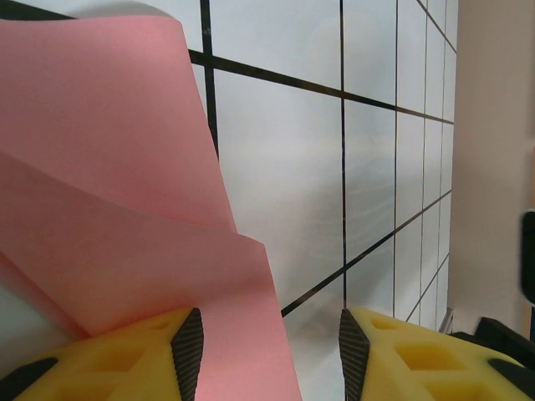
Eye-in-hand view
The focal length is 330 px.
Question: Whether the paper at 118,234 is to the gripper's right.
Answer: no

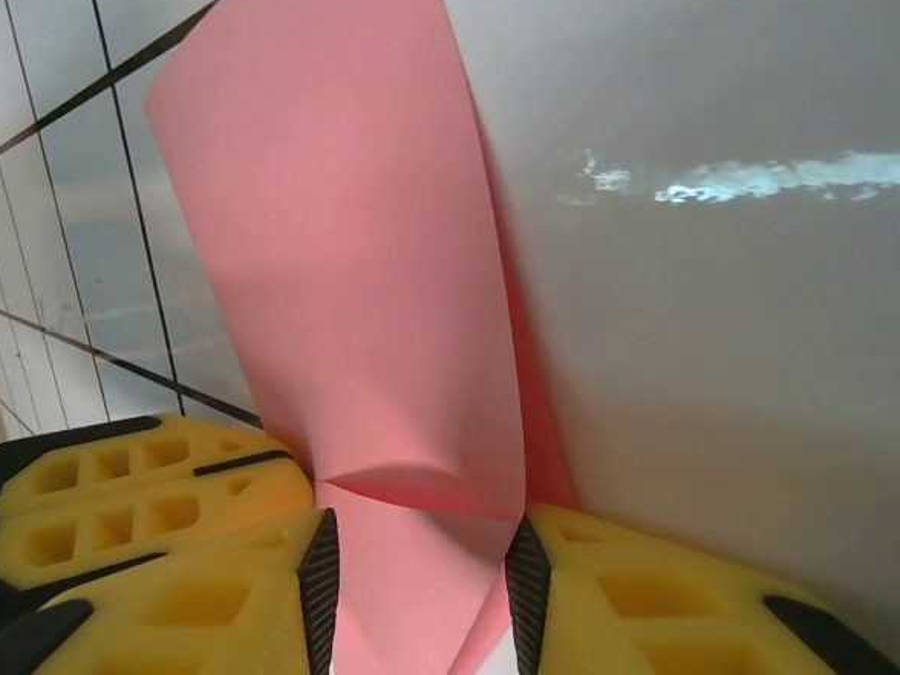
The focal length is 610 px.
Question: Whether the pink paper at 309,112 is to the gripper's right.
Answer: no

